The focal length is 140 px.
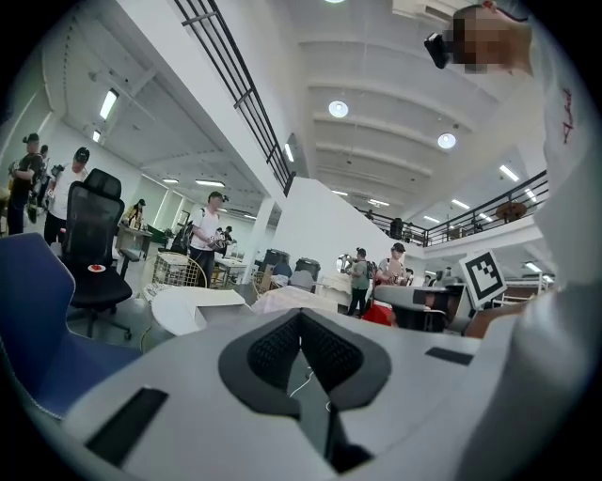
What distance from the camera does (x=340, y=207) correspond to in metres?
4.298

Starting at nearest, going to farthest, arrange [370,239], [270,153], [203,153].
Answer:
[203,153] < [270,153] < [370,239]

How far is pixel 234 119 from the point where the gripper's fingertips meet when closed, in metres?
2.635

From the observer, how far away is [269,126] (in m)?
2.774

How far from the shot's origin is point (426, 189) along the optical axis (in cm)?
545.1

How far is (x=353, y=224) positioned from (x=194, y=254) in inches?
157.87

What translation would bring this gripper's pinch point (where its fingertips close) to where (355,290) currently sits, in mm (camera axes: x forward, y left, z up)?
(3286, -1408, -1285)

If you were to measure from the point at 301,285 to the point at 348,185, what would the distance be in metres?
7.386

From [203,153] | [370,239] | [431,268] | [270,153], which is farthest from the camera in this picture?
[431,268]

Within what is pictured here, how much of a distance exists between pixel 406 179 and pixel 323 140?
14.818ft

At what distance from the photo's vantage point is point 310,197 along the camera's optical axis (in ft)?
14.778

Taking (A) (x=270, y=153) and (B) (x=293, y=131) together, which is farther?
(B) (x=293, y=131)

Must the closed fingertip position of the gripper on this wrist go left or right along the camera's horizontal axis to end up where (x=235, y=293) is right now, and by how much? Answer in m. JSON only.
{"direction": "left", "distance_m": 0.360}

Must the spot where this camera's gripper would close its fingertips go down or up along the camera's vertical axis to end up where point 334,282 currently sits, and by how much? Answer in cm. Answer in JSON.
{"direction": "down", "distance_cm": 113.0}

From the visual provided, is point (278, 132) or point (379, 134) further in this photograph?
point (379, 134)

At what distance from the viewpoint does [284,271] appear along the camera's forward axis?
9.774 ft

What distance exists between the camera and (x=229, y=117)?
1.579 m

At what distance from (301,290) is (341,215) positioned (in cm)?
317.7

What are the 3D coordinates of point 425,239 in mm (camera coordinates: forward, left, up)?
(5103, -5583, -8)

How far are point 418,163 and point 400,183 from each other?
1.527 m

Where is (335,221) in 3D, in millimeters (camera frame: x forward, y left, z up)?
(4248, -1080, 543)

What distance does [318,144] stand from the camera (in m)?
5.859

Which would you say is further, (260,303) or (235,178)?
(235,178)

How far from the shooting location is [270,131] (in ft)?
9.533

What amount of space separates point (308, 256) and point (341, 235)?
1190 mm

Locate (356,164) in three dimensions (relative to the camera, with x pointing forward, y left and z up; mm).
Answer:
(6223, -2739, 3636)

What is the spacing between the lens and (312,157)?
20.141 ft
